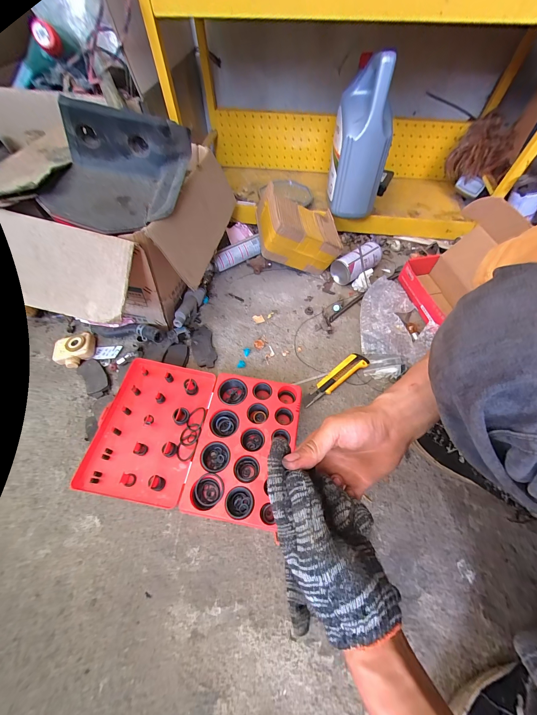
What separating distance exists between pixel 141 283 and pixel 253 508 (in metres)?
0.421

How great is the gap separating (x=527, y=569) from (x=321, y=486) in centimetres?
38.0

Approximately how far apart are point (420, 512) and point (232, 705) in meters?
0.349

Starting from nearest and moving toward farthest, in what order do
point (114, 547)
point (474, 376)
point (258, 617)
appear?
1. point (474, 376)
2. point (258, 617)
3. point (114, 547)

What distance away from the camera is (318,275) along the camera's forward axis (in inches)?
27.67

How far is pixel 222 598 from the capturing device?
361mm

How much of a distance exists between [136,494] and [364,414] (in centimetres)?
37.3

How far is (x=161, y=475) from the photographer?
43.0cm

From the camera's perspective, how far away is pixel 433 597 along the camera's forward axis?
0.360 meters

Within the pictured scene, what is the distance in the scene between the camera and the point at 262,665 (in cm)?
33.2

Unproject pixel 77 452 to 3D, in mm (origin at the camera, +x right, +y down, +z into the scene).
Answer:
(-340, 169, 461)

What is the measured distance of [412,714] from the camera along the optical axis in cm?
15.7

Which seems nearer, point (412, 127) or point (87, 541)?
point (87, 541)

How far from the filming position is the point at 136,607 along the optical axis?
0.360 m

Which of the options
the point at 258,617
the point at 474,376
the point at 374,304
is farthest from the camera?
the point at 374,304

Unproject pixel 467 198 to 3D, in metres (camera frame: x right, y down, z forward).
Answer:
(0.610, -0.487, 0.794)

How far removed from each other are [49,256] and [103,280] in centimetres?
8.1

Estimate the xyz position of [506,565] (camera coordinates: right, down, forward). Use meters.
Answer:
(0.344, 0.300, 0.374)

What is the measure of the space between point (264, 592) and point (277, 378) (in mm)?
336

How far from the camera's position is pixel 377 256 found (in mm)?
677

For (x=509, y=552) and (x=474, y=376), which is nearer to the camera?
(x=474, y=376)

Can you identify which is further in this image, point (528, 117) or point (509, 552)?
point (528, 117)

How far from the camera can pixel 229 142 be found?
83.4cm
